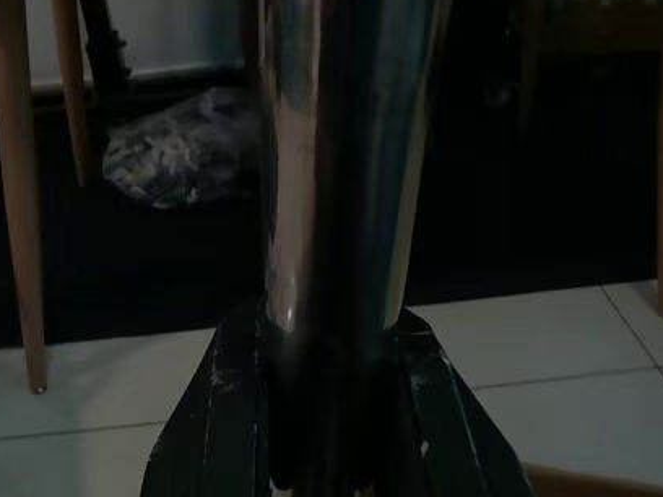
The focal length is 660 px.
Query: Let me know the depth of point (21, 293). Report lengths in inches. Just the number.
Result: 34.6
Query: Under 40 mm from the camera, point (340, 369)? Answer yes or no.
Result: No.
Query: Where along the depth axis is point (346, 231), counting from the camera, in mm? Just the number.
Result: 69
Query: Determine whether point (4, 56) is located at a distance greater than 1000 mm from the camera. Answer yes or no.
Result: No.
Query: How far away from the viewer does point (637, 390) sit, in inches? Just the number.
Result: 37.5
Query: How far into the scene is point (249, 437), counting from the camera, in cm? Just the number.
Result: 7.0
